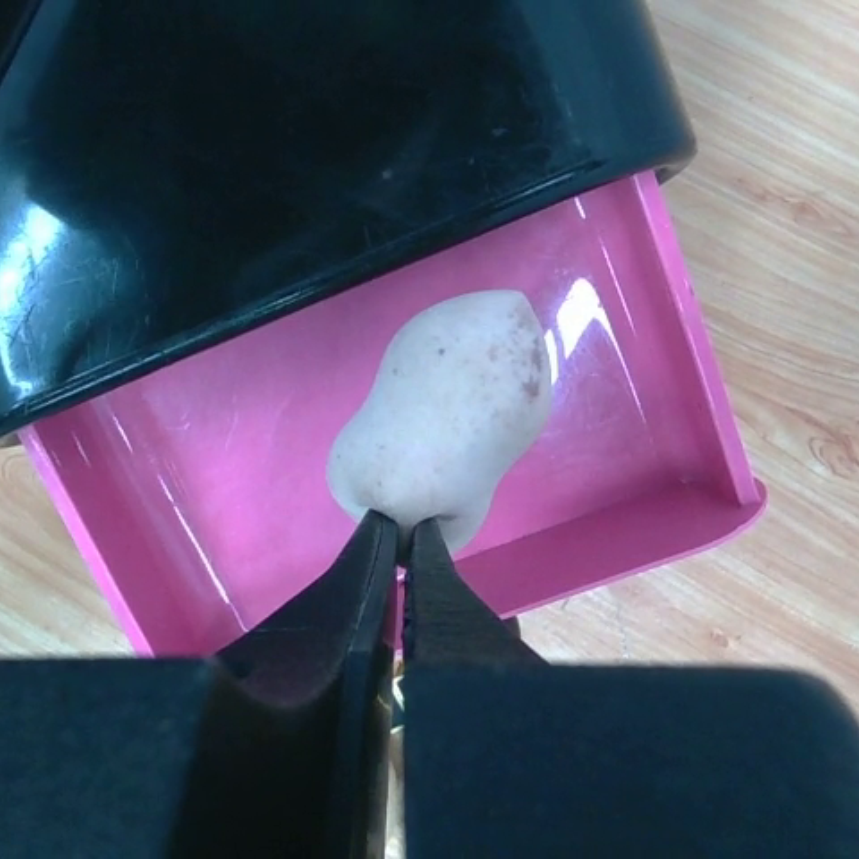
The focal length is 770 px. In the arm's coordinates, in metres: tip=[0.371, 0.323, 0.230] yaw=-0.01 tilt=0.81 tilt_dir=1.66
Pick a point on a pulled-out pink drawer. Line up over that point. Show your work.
Pulled-out pink drawer: at (179, 464)
Spot straight below the gripper: (467, 441)
Gap right in the picture ≈ -0.078 m
Gap up in the picture ≈ 0.003 m
Picture right, in the arm's axes = (cos(yaw), sin(yaw)) = (cos(-0.01), sin(-0.01)) = (1.000, -0.010)
Picture up, in the arm's axes = (-sin(yaw), cos(yaw)) = (0.010, 1.000)
Move = gap right × picture right + gap up × picture up = -0.078 × (1.000, -0.010) + 0.003 × (0.010, 1.000) = (-0.078, 0.004) m
New position = tip + move = (0.371, 0.323) + (-0.078, 0.004) = (0.293, 0.327) m
Length of the move = √((-0.078)² + 0.004²) = 0.078 m
Lined up already (within 0.02 m)? 0.078 ≥ 0.02, so no
